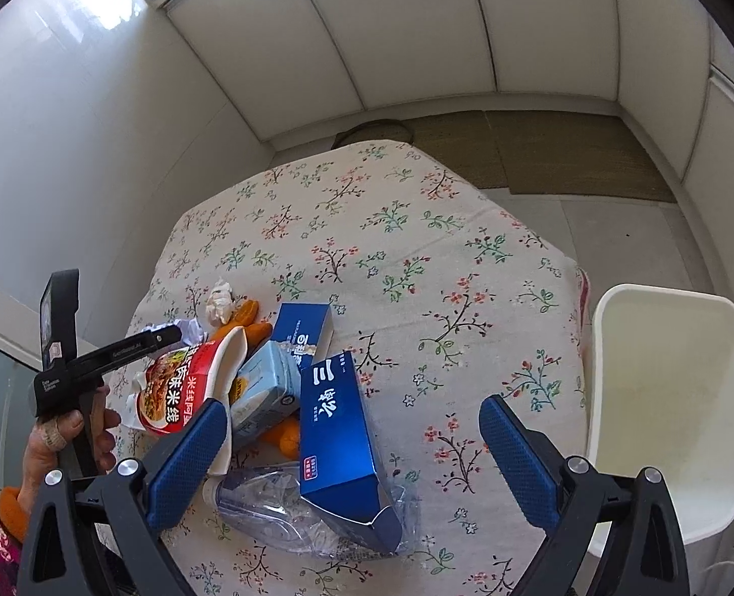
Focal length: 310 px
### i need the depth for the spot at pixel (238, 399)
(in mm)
around 218 millimetres

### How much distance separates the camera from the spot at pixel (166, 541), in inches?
around 8.5 inches

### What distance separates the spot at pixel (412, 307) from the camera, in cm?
around 26.7 centimetres

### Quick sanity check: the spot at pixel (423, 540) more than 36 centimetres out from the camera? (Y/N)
N

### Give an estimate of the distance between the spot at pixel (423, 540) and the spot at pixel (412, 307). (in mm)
around 191 millimetres

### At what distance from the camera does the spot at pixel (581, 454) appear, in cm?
around 16.2 centimetres

